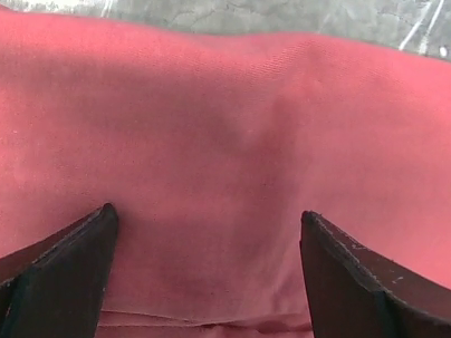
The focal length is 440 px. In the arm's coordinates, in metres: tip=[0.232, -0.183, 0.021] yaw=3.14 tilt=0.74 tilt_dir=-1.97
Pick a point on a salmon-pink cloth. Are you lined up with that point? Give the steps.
Salmon-pink cloth: at (15, 121)
Going straight down, the gripper lands at: (197, 211)
Offset right in the picture ~ -0.058 m
Offset up in the picture ~ 0.035 m
Picture right, in the arm's axes = (cos(yaw), sin(yaw)) = (cos(3.14), sin(3.14)) = (-1.000, 0.002)
Picture up, in the arm's axes = (-sin(yaw), cos(yaw)) = (-0.002, -1.000)
Move = offset right * picture right + offset up * picture up = -0.058 * (-1.000, 0.002) + 0.035 * (-0.002, -1.000) = (0.058, -0.035) m
Goal = tip + move = (0.232, -0.183) + (0.058, -0.035) = (0.290, -0.218) m
Length of the move = sqrt(0.058**2 + (-0.035)**2) = 0.068 m
Lined up (within 0.02 m)? 0.068 >= 0.02, so no
